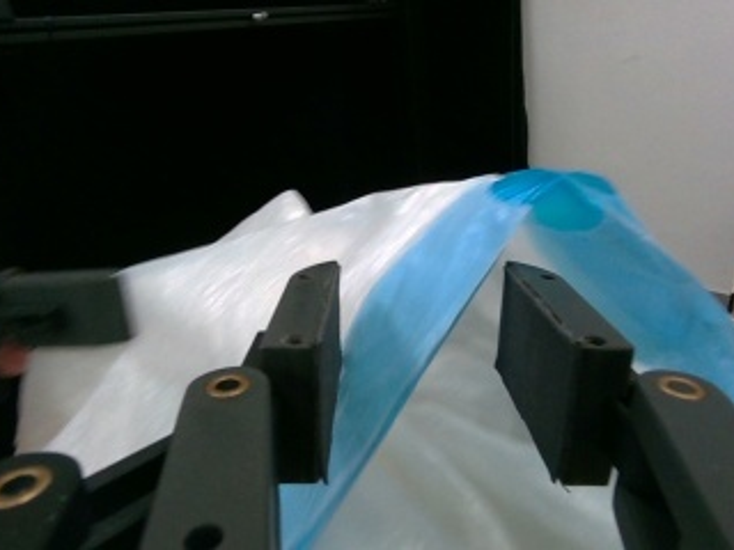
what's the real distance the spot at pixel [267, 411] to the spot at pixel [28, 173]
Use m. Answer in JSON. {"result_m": 1.148}
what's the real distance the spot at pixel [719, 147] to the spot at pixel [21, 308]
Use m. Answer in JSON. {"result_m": 1.806}
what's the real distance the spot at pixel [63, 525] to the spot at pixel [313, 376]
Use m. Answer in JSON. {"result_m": 0.034}
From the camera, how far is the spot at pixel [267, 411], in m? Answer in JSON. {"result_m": 0.064}
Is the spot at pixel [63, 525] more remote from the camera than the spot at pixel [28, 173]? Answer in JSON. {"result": false}
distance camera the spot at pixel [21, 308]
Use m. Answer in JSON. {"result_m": 0.164}
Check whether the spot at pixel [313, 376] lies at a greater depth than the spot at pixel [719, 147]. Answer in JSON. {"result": false}
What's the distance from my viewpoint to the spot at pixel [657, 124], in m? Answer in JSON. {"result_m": 1.558}
